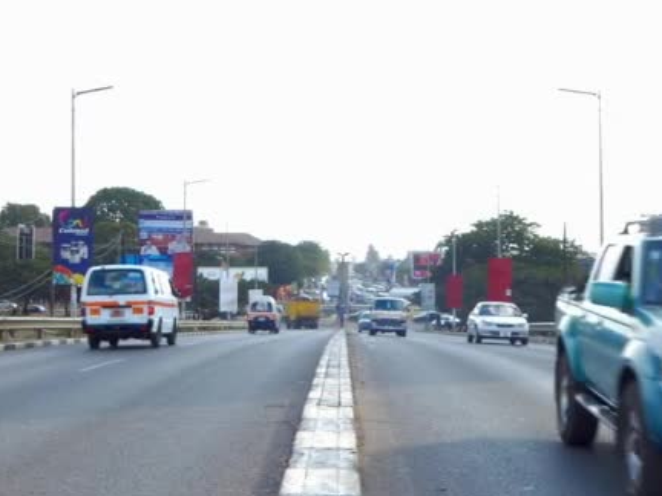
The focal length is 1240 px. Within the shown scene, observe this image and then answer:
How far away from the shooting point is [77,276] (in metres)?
40.1

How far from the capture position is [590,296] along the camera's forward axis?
8.63 metres

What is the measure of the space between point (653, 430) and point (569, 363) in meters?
3.36

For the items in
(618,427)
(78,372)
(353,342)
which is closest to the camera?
(618,427)

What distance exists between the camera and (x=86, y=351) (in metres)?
27.8

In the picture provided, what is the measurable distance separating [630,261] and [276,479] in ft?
9.48

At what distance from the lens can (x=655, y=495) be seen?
6925 millimetres

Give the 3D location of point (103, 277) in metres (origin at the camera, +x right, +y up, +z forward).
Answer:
(-5.23, -0.69, 28.62)

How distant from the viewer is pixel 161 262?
61.6 metres

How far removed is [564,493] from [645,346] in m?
1.29

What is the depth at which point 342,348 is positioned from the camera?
2920cm

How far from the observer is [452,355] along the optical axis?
26445 mm

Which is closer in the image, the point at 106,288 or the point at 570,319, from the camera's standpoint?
the point at 570,319

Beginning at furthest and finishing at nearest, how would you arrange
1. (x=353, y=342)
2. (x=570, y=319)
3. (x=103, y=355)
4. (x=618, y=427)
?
(x=353, y=342)
(x=103, y=355)
(x=570, y=319)
(x=618, y=427)

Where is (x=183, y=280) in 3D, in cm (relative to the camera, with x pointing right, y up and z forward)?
(-775, -173, 6531)

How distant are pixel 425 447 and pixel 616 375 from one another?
2.65 m

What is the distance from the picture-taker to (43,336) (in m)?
37.1

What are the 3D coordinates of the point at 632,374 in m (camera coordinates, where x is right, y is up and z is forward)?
(1.82, -0.76, 7.51)

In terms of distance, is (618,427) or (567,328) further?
(567,328)

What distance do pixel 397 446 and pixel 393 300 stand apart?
46.3 metres

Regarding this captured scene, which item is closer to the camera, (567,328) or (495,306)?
(567,328)

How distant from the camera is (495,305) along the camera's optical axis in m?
40.7

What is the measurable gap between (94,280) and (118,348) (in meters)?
1.89
